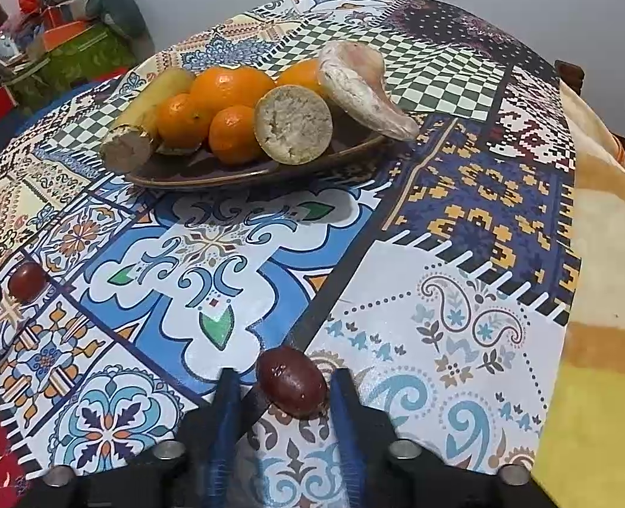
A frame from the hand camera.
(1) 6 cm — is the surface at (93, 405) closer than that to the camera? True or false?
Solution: false
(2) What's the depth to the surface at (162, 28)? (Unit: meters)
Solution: 1.344 m
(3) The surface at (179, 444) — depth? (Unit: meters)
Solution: 0.072 m
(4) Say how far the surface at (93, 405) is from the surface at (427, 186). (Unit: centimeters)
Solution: 18.5 cm
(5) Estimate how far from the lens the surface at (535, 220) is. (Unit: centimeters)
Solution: 17.9 cm
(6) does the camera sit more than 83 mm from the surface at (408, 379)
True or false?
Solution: true
